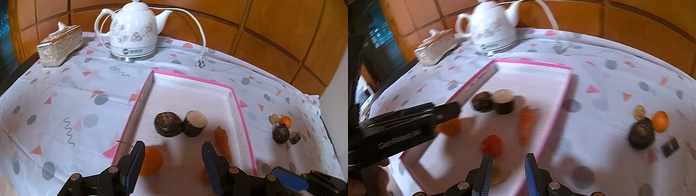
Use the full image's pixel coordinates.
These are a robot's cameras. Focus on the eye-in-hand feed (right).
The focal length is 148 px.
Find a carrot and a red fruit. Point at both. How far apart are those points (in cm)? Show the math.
Carrot: pixel (527, 124), depth ≈ 20.7 cm
Red fruit: pixel (492, 145), depth ≈ 18.2 cm
Gap in the image plane ≈ 5.2 cm
Depth gap = 20.7 - 18.2 = 2.5 cm
Distance = sqrt(gap in the image plane^2 + depth gap^2) = sqrt(5.2^2 + 2.5^2) = 5.8 cm
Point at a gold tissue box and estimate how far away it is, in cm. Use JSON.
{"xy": [437, 47], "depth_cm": 51.5}
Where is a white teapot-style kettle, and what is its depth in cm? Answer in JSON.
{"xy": [495, 26], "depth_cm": 37.6}
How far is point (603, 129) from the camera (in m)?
0.19
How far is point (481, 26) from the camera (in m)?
0.38
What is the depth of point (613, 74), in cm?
27.3
